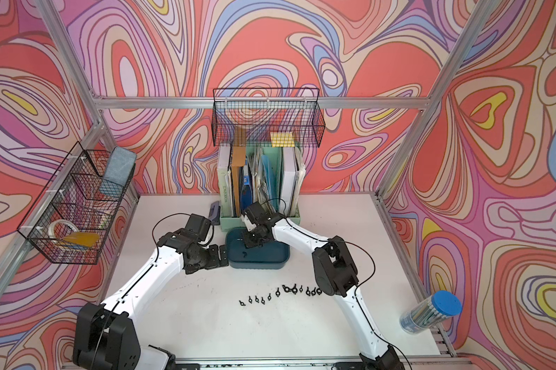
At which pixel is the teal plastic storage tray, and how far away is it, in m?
(268, 254), 1.013 m
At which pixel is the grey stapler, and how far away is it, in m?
(214, 217), 1.078 m
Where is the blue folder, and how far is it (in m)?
(246, 194), 0.978 m
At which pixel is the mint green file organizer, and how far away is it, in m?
(247, 175), 0.982 m
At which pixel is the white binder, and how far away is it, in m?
(287, 183), 0.971 m
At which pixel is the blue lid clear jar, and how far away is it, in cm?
(434, 309), 69.8 cm
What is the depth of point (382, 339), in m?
0.66
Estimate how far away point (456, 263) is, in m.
0.83
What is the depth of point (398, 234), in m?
1.14
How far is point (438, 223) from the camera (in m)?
0.90
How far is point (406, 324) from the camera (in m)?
0.83
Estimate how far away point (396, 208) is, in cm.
115.5
